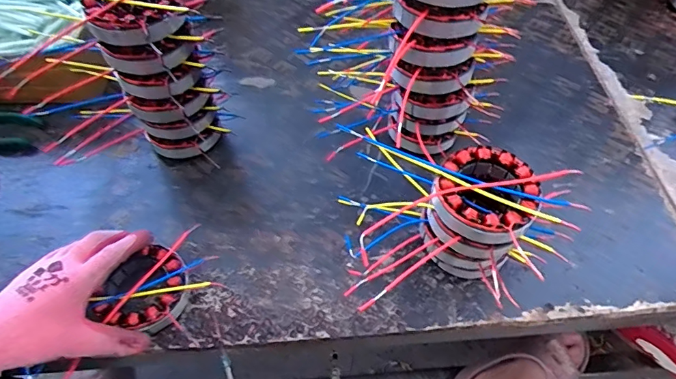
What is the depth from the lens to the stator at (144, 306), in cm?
43.0
